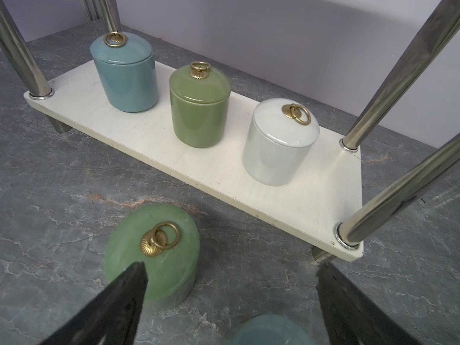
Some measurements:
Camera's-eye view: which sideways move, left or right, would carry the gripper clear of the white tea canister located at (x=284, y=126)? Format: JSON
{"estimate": "left"}
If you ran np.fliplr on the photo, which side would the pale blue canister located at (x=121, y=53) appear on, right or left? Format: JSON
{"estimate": "right"}
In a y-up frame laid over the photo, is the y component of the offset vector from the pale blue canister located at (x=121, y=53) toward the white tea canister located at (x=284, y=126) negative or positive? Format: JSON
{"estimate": "negative"}
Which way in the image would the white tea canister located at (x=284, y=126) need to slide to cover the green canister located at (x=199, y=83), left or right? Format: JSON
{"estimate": "left"}
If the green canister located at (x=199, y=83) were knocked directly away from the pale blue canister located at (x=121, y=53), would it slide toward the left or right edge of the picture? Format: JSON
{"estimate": "right"}
